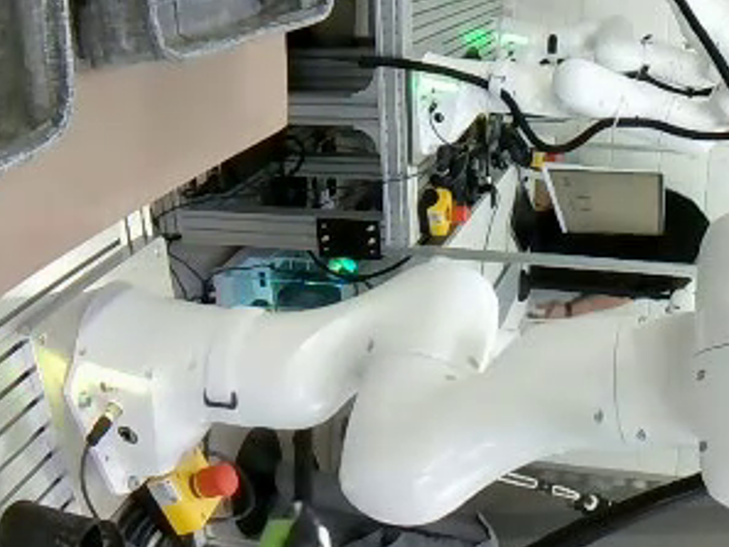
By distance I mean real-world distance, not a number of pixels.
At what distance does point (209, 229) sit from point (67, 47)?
63.54 inches

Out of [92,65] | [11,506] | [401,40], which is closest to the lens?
[92,65]

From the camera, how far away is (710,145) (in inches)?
122.98

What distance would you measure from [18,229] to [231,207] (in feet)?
5.08

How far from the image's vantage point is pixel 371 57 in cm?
180.1

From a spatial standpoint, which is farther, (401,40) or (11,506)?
(401,40)

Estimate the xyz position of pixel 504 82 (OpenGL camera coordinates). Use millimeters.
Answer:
(282, 399, -1805)

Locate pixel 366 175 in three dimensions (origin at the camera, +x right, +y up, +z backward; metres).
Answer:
(0.003, 0.266, -2.418)

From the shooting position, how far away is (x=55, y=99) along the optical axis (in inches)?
19.43

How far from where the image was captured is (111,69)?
65.2cm

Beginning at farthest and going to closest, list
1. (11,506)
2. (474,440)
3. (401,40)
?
(401,40), (11,506), (474,440)

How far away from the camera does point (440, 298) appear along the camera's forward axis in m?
0.79

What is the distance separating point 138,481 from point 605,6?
259.6cm

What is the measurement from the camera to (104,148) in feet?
2.15

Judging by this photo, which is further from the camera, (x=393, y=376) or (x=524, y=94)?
(x=524, y=94)

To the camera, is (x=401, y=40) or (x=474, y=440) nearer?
(x=474, y=440)

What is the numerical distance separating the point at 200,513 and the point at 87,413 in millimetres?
207

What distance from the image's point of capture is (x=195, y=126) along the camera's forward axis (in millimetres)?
777

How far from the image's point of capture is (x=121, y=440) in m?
0.87

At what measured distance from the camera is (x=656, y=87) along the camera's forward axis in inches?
69.77

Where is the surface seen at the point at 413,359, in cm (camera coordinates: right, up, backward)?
(4.1, -7.2, -74.8)

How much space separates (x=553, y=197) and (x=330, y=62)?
110.6 cm

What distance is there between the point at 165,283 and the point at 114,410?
7.33 inches
